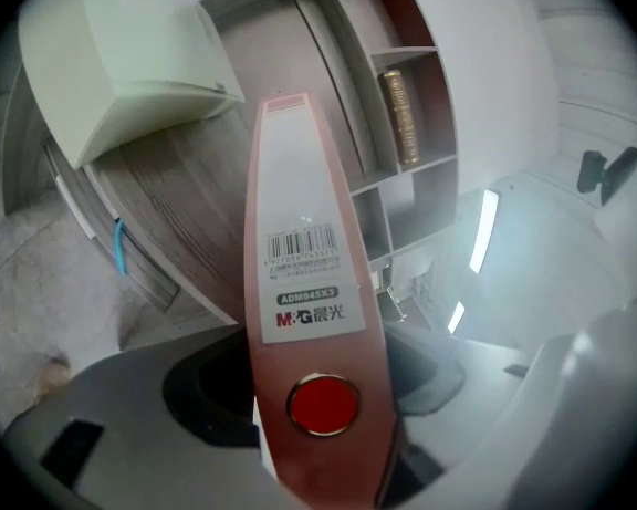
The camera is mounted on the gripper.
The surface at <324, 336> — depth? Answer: The camera is 85 mm from the surface at <324, 336>.
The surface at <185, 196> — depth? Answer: The camera is 126 mm from the surface at <185, 196>.
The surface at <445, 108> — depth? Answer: The camera is 297 mm from the surface at <445, 108>.
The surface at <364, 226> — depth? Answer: The camera is 624 mm from the surface at <364, 226>.
